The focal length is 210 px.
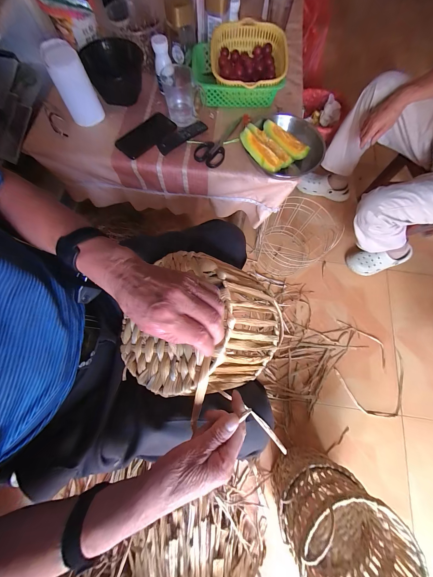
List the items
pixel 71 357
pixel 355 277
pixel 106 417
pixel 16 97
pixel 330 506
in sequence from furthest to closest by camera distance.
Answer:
pixel 355 277
pixel 16 97
pixel 330 506
pixel 106 417
pixel 71 357

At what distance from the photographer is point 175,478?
23.4 centimetres

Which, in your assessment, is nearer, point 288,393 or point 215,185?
point 215,185

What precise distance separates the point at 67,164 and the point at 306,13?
73.32 inches

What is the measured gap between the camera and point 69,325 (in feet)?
0.997

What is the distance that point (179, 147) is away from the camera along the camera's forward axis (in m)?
0.553

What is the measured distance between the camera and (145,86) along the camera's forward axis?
0.614 metres

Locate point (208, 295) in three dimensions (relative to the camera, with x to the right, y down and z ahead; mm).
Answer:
(-9, 8, 251)

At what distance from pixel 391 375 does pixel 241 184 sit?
902 mm

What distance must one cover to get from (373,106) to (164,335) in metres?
0.944

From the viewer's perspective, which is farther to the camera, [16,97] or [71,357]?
[16,97]

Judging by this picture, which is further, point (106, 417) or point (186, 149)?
point (186, 149)

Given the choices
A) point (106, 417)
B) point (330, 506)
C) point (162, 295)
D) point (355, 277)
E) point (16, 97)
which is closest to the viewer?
point (162, 295)

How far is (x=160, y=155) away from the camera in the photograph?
0.550m

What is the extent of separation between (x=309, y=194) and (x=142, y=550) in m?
1.439

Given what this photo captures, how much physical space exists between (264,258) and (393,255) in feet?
1.743

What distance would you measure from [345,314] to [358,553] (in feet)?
2.285

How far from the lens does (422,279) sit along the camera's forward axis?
0.926m

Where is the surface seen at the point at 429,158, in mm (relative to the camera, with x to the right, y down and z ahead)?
(688, -422, 680)

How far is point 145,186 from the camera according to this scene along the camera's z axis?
617 mm

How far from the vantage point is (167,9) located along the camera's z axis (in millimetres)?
516

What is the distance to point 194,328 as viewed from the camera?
0.230 metres

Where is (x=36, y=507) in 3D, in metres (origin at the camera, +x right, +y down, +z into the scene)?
(-0.232, 0.282, 0.271)
